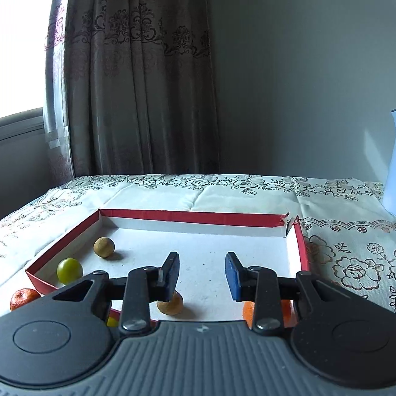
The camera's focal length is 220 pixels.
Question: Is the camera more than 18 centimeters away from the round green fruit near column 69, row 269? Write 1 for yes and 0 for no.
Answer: 1

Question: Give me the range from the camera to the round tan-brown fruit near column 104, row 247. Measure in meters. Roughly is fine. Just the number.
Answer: 0.29

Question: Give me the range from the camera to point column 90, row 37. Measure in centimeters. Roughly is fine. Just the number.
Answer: 62

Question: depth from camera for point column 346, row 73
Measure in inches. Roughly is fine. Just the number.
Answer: 29

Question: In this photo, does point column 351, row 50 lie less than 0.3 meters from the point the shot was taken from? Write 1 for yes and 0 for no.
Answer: 0

